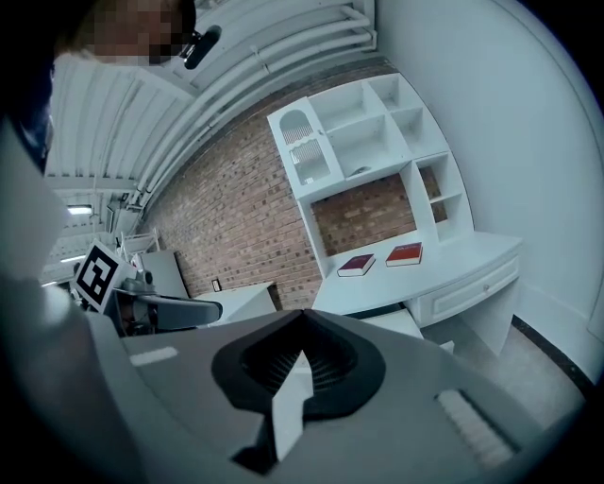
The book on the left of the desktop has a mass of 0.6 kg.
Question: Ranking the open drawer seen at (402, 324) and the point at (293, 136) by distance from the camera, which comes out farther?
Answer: the point at (293, 136)

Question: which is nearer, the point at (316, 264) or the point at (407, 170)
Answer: the point at (407, 170)

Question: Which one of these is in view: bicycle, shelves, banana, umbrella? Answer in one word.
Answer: Shelves

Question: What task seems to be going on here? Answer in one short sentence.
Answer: The gripper seems to be tidying or moving books at a white desk.

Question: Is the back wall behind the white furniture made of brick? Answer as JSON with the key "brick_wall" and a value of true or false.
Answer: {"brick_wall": true}

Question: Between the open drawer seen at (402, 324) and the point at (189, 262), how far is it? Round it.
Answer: about 235cm

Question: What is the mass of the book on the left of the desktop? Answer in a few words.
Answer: 0.6 kg

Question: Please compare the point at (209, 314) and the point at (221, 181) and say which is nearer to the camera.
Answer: the point at (209, 314)

